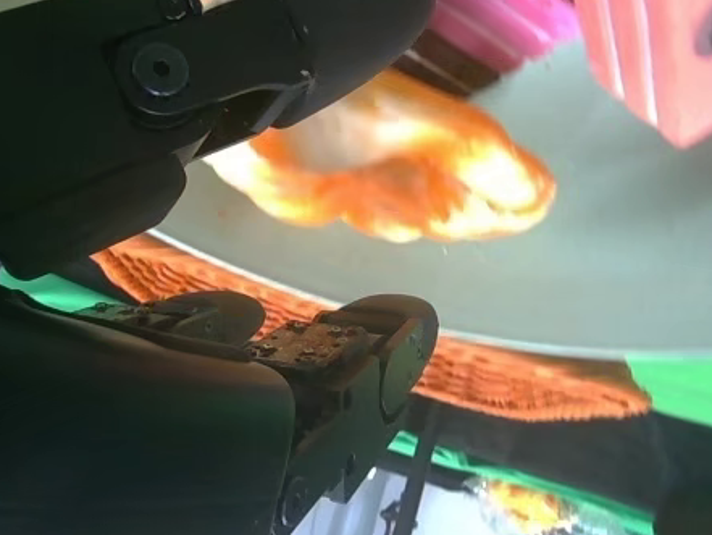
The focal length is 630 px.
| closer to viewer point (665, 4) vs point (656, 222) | Point (665, 4). |
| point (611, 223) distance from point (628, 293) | 0.023 meters. |
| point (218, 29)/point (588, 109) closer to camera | Point (218, 29). |
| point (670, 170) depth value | 0.195 meters. |
